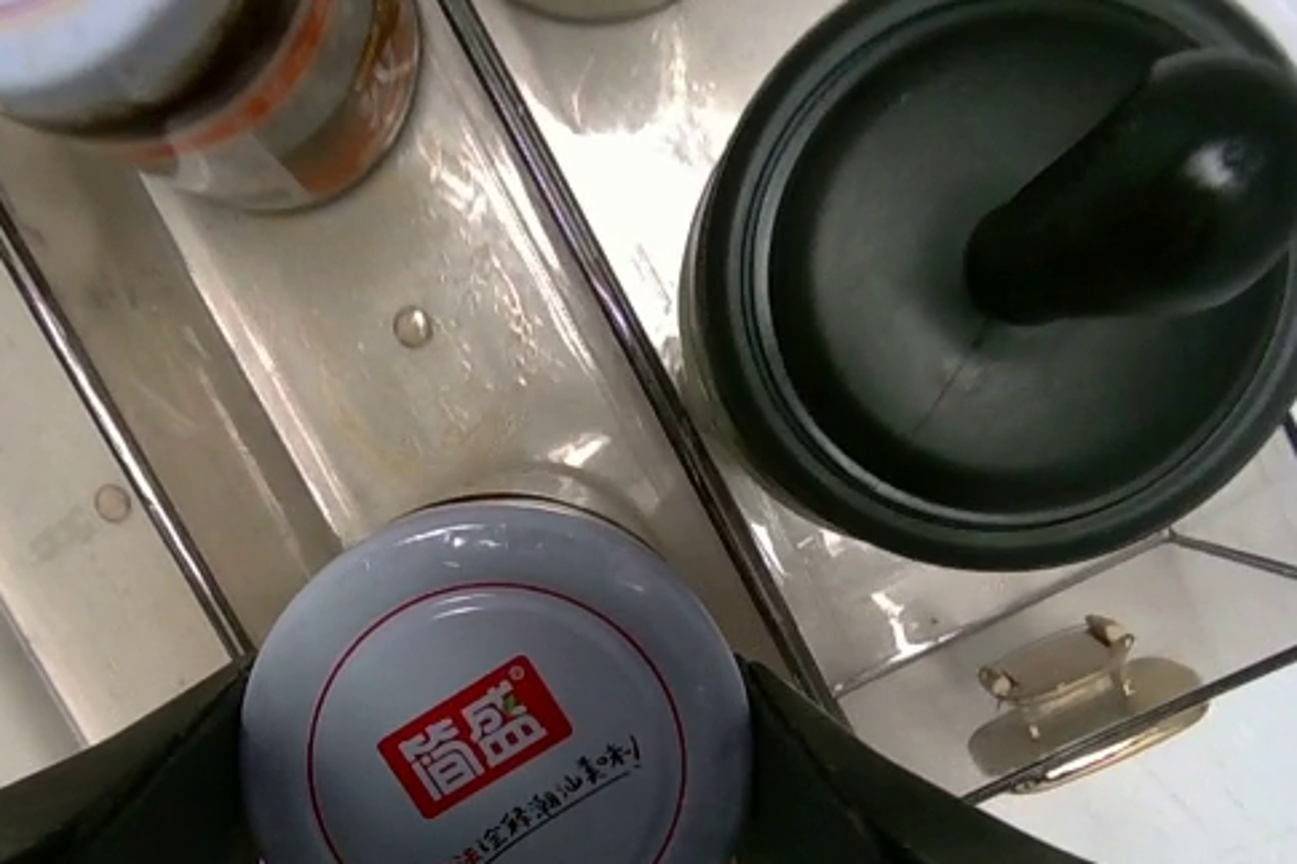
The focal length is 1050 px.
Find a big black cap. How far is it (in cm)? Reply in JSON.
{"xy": [1004, 242], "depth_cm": 9.0}
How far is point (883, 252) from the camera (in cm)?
10.2
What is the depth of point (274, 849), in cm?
12.8
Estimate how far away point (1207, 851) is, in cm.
22.2
